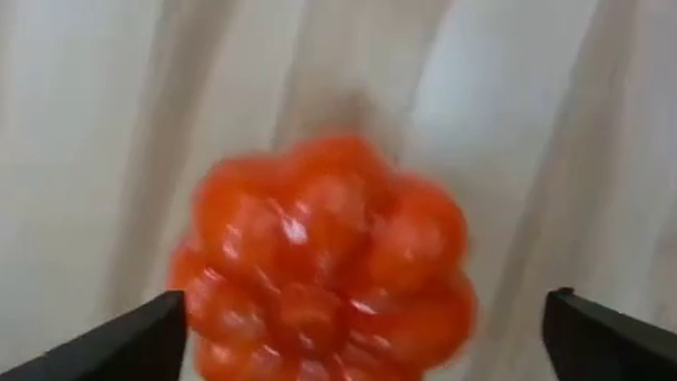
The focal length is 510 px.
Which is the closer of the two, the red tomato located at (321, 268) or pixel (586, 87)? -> the red tomato located at (321, 268)
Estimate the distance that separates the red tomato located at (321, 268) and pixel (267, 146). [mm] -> 66 mm
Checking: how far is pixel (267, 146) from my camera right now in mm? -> 168 mm
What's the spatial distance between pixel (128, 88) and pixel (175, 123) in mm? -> 19 mm
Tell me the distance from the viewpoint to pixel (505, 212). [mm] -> 171 mm
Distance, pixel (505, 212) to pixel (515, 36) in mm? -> 56 mm
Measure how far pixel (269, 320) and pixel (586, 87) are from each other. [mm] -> 125 mm
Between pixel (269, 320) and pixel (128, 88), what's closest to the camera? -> pixel (269, 320)
